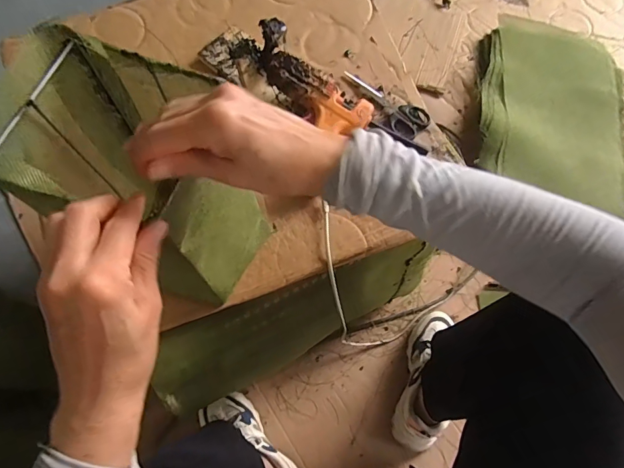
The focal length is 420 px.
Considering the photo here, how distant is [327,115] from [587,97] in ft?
2.56

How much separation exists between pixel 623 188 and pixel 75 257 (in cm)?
111.3

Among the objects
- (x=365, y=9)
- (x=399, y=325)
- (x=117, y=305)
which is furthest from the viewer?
(x=399, y=325)

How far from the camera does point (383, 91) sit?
662 millimetres

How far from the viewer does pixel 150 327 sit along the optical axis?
26.9 centimetres

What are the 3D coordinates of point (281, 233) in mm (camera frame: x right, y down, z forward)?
(-41, 0, 569)

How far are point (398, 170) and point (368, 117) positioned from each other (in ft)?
1.13

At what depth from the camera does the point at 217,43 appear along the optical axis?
2.247 feet

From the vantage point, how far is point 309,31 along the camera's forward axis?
711 millimetres

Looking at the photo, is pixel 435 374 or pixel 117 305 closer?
pixel 117 305

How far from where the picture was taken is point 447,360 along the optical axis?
24.53 inches

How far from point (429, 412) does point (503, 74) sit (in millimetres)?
843

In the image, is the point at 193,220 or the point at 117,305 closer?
the point at 117,305

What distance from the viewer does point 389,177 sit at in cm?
27.7

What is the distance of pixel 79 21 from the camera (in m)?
0.73

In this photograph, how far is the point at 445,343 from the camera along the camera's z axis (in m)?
0.64

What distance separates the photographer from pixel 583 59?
1.04m

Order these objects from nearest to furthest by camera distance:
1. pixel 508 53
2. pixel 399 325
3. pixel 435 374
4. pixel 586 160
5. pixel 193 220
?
pixel 193 220 < pixel 435 374 < pixel 399 325 < pixel 586 160 < pixel 508 53

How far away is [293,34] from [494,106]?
0.54m

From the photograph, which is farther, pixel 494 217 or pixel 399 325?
pixel 399 325

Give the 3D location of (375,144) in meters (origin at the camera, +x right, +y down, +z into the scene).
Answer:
(0.043, -0.060, 0.284)

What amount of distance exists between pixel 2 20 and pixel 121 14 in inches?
31.83

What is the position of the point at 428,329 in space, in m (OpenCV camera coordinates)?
(0.225, 0.185, 0.783)
